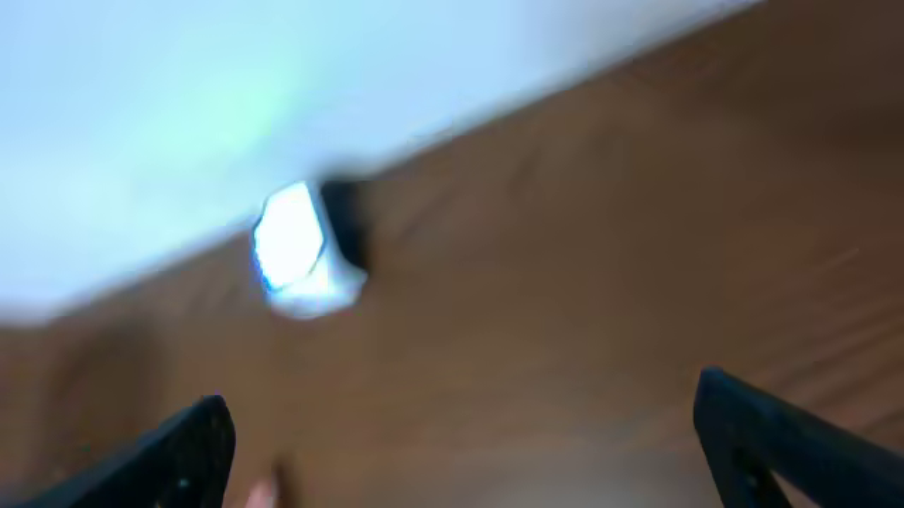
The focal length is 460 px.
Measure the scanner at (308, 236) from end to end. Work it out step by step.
Actual size ≈ 15.6 cm
Edge pixels: (306, 182), (312, 317)
Apparent size = sqrt((312 - 306)^2 + (317 - 182)^2) = 135 px
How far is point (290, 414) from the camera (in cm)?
53.9
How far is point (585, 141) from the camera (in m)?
0.444
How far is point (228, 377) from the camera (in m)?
0.607
